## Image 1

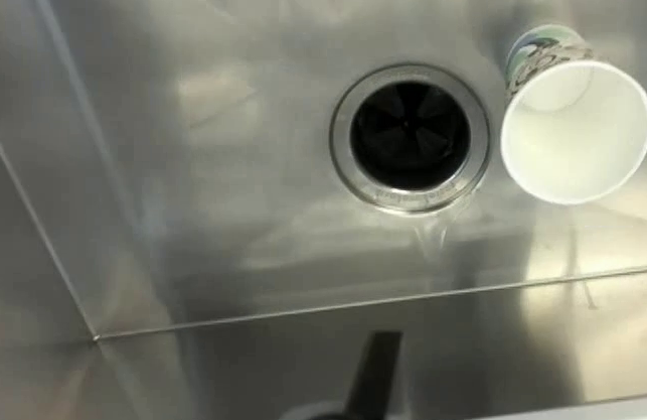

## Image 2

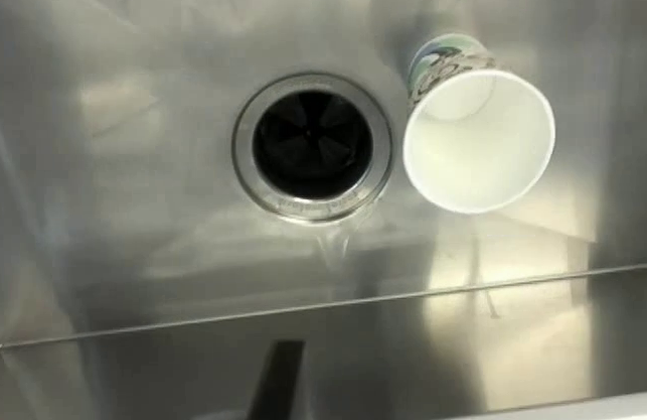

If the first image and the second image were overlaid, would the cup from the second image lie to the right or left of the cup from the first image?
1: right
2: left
2: left
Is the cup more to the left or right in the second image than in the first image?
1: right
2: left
2: left
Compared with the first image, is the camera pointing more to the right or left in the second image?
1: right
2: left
1: right
